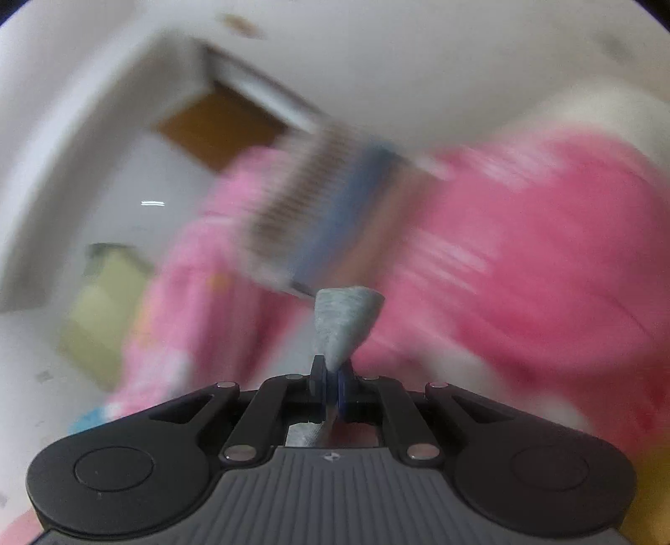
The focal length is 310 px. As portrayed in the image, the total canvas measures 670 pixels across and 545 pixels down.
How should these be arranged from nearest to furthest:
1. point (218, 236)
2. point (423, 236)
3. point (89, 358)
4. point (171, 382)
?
point (423, 236), point (171, 382), point (218, 236), point (89, 358)

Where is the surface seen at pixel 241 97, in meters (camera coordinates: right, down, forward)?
(-0.838, -1.778, 2.447)

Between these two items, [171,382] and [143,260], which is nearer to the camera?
[171,382]

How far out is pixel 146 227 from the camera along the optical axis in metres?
2.447

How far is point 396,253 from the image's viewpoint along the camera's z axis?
379 millimetres

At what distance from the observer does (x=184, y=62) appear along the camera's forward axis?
6.997 feet

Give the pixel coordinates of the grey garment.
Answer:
[346,322]

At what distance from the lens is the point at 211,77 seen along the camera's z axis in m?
2.318

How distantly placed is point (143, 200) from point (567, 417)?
3058 millimetres

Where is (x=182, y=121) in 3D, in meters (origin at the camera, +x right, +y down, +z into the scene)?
(-1.300, -1.460, 2.245)

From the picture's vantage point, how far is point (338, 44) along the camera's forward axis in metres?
1.151

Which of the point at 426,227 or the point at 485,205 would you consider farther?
the point at 426,227

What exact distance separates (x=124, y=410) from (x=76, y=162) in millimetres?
2777

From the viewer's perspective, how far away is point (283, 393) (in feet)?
0.293

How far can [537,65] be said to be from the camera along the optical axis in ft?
2.094

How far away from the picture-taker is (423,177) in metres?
0.439

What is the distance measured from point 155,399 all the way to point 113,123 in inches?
116.38

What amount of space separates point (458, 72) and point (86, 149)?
3054 millimetres
